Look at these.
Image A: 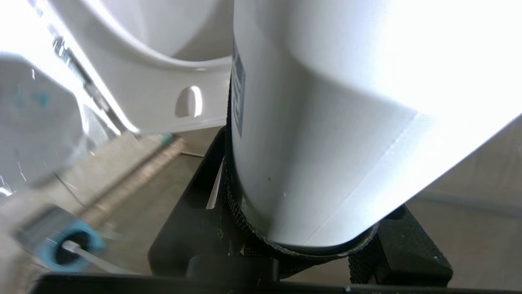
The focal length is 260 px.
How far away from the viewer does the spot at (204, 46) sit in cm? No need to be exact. 27 cm
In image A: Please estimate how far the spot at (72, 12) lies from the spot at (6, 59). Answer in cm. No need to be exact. 11 cm
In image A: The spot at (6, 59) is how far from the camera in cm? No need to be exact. 31 cm
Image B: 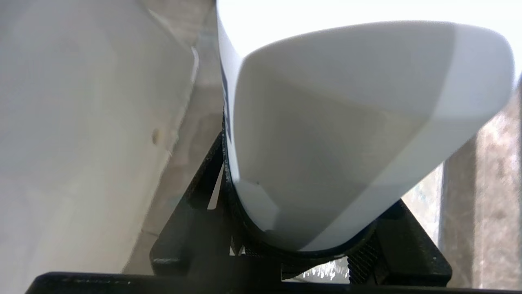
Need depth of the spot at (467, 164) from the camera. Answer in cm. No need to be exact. 28 cm
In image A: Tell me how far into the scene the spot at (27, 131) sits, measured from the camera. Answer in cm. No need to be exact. 33 cm
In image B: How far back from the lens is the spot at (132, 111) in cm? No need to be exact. 23 cm
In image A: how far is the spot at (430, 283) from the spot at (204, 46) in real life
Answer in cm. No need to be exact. 27 cm
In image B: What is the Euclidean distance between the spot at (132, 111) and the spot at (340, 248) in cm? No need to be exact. 22 cm
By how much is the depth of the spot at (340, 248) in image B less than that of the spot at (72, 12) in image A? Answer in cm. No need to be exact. 20 cm
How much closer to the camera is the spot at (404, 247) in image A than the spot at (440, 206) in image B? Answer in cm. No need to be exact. 21 cm
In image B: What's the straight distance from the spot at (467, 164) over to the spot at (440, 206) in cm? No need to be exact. 5 cm
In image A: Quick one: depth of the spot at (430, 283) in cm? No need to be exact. 7 cm
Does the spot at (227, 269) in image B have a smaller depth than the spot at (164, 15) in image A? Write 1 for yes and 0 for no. 1
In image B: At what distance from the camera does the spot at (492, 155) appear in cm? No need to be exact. 25 cm
